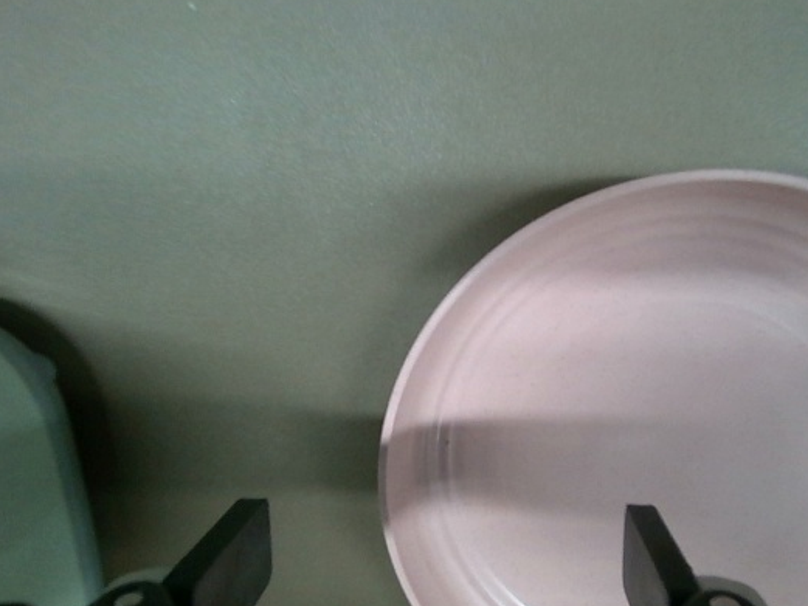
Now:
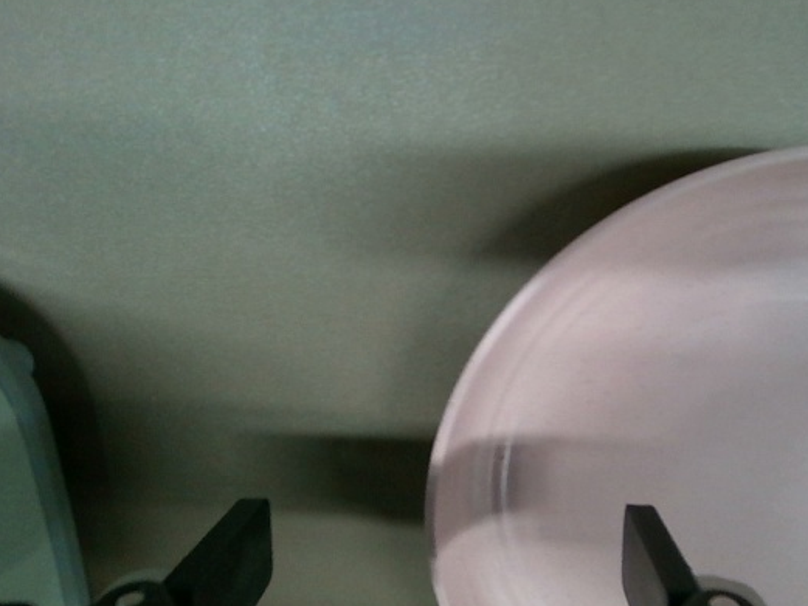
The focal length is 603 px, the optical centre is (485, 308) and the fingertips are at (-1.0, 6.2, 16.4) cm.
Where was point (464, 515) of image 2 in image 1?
[415, 491]
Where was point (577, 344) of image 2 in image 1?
[504, 342]
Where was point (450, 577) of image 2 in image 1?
[405, 548]
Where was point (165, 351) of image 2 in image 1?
[164, 358]
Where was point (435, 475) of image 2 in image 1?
[384, 455]
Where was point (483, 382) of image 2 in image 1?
[423, 374]
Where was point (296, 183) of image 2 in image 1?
[270, 217]
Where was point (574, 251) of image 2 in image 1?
[487, 262]
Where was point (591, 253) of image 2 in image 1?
[504, 264]
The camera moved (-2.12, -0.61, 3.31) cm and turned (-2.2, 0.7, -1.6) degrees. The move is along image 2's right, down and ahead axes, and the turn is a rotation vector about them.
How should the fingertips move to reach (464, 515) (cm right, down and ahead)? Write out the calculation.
In image 1: (415, 491)
Lens distortion: small
With the camera's turn undone = (415, 491) rotated by (2.2, -0.7, 1.6) degrees = (404, 464)
Shift in x = 404 - 464 = -60 px
Pixels from centre = 404 - 485 = -81 px
Depth = (focal length * move right - pixels from centre * move ahead) / shift = (603 * (-2.12) - (-81) * 3.31) / (-60) = (-1278.36 - (-268.11)) / (-60) = -1010.25 / (-60) = 16.8 cm
Right of the camera = (x - centre x) * depth / focal length = (464 - 485) * 16.8 / 603 = -0.6 cm
Down from the camera = (y - centre y) * depth / focal length = (515 - 308) * 16.8 / 603 = 5.8 cm
From the fingertips = (right, down, depth) - fingertips = (-0.6, 5.8, 16.8) - (-1.0, 6.2, 16.4) = (0.4, -0.4, 0.4) cm
Would closing now pinch that exact spot? yes
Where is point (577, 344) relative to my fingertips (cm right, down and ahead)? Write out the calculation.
In image 1: (504, 342)
Lens distortion: small
With the camera's turn undone = (504, 342) rotated by (2.2, -0.7, 1.6) degrees = (496, 319)
Shift in x = 496 - 577 = -81 px
Pixels from centre = 496 - 485 = 11 px
Depth = (focal length * move right - pixels from centre * move ahead) / shift = (603 * (-2.12) - 11 * 3.31) / (-81) = (-1278.36 - 36.41) / (-81) = -1314.77 / (-81) = 16.2 cm
Right of the camera = (x - centre x) * depth / focal length = (577 - 485) * 16.2 / 603 = 2.5 cm
Down from the camera = (y - centre y) * depth / focal length = (344 - 308) * 16.2 / 603 = 1.0 cm
From the fingertips = (right, down, depth) - fingertips = (2.5, 1.0, 16.2) - (-1.0, 6.2, 16.4) = (3.5, -5.2, -0.2) cm
Would closing now pinch that exact spot? no
